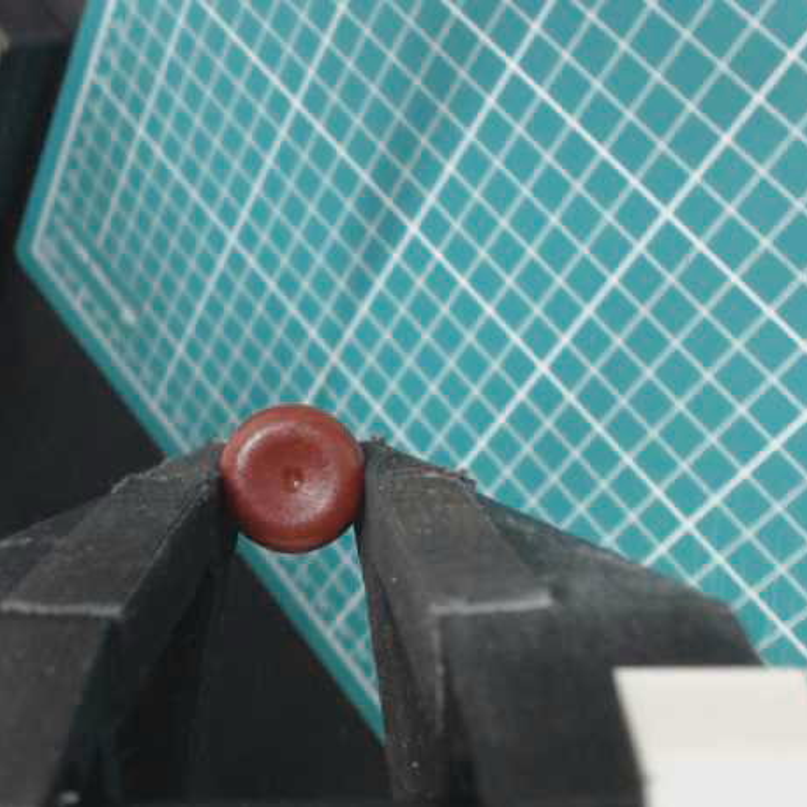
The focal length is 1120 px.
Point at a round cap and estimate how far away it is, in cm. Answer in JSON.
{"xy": [293, 478], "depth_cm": 14.0}
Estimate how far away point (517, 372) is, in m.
0.278
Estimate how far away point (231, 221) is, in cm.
33.8
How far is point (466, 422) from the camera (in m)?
0.294
